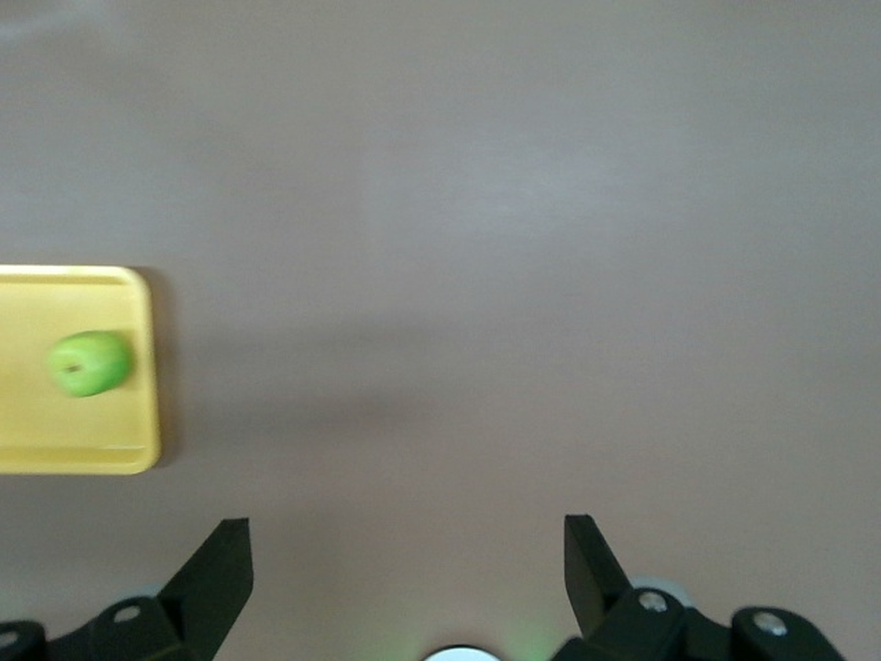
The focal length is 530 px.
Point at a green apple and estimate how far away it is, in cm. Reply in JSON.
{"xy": [90, 364], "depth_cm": 61.0}
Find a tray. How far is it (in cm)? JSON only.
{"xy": [52, 433], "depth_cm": 69.5}
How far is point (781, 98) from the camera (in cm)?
62.3
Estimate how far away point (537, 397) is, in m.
0.687
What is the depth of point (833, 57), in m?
0.615
